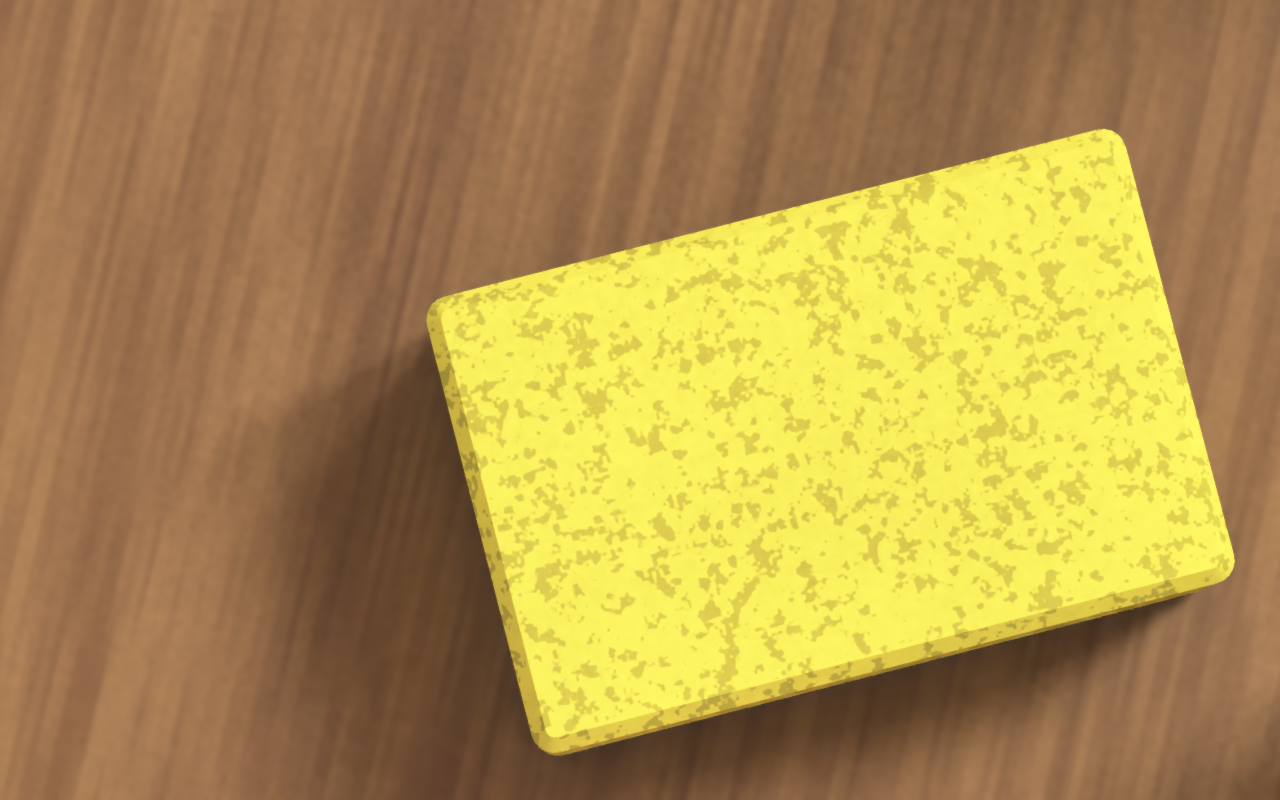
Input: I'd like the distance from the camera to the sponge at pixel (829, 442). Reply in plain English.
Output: 75.3 cm, roughly.
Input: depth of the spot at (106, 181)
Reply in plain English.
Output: Maybe 79.5 cm.
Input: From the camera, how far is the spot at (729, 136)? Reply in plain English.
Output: It's about 79.5 cm away.
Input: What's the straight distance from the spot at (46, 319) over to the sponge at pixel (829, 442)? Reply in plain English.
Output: Approximately 11.6 cm.
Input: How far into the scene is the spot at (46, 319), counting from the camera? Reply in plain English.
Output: I'd estimate 79.3 cm.
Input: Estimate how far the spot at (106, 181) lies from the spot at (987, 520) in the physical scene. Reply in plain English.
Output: Roughly 13.6 cm in a straight line.
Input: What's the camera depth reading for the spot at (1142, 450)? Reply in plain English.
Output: Roughly 75.3 cm.
